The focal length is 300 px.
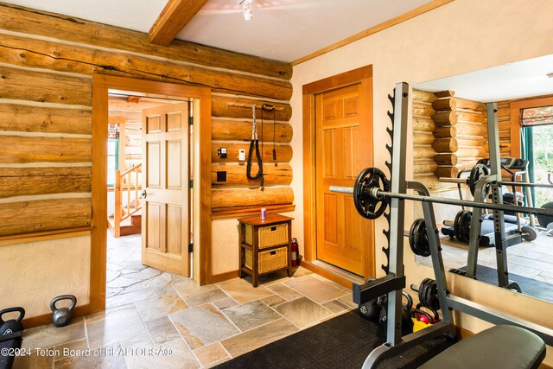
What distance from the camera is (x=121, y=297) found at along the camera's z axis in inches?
126

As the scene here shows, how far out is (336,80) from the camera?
3.51 metres

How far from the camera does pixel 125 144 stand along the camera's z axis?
7.29 m

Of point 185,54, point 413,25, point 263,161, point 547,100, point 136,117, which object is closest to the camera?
point 547,100

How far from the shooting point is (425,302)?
2439 mm

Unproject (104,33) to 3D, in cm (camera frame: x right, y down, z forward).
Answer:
(-167, -147, 289)

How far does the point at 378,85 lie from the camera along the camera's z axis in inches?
121

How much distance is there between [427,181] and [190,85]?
2.70 m

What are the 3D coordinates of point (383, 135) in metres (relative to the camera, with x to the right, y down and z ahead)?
(1.08, -0.50, 3.03)

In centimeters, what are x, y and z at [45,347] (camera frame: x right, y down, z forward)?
(-180, 127, 232)

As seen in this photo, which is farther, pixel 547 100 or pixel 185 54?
pixel 185 54

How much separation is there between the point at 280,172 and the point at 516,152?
2544 millimetres

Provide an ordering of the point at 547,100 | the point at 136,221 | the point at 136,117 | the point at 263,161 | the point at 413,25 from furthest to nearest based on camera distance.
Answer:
the point at 136,117, the point at 136,221, the point at 263,161, the point at 413,25, the point at 547,100

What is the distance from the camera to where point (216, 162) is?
361cm

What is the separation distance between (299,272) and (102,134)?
9.13ft

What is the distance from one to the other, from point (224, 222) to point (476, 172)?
2.67m

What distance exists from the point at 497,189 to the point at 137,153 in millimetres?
7422

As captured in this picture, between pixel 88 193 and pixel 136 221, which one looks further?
pixel 136 221

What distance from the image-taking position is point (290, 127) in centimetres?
421

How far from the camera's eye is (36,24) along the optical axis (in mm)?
2609

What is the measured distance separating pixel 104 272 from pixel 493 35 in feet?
12.8

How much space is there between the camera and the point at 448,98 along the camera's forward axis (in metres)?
2.60

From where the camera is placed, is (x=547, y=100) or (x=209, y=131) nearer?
(x=547, y=100)
